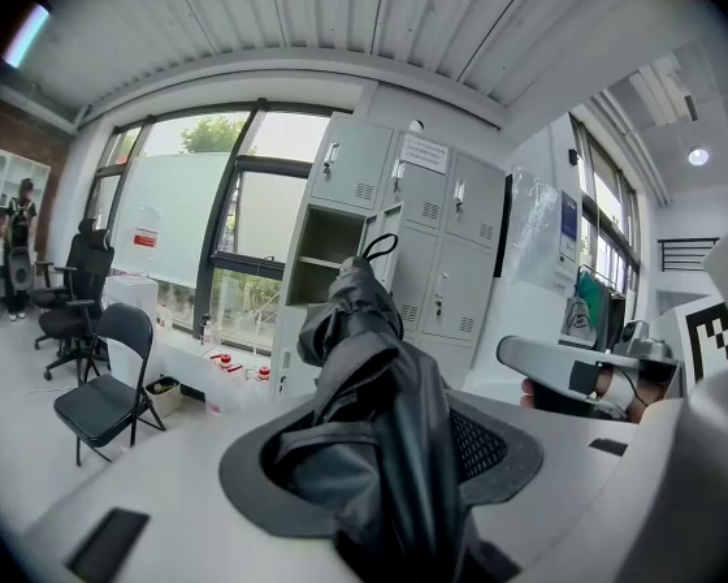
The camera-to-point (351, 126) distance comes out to 74.3 cm.
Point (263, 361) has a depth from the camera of 134.4 cm.
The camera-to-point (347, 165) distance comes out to 75.5 cm.
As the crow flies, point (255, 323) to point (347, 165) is 145.7 cm.
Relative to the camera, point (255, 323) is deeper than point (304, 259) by 78.5 cm.
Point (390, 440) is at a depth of 7.1 cm.
